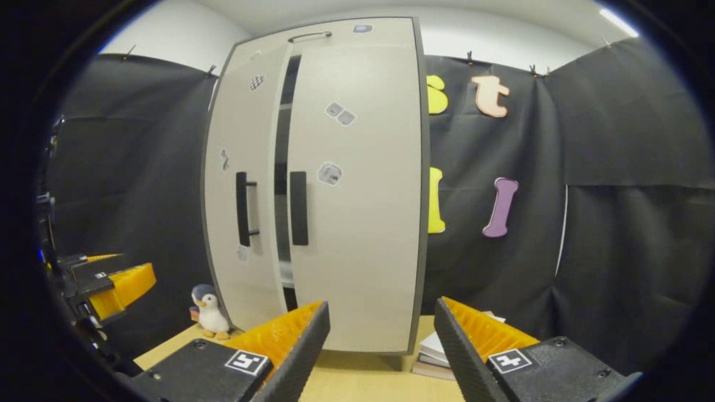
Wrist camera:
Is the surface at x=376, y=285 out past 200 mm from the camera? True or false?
true

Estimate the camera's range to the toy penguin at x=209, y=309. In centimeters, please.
59.6 cm

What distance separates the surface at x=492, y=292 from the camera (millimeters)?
896 mm

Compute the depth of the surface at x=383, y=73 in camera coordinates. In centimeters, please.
39.5 cm

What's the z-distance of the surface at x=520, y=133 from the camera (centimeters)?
80.1 cm

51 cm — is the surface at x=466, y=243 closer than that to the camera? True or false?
false

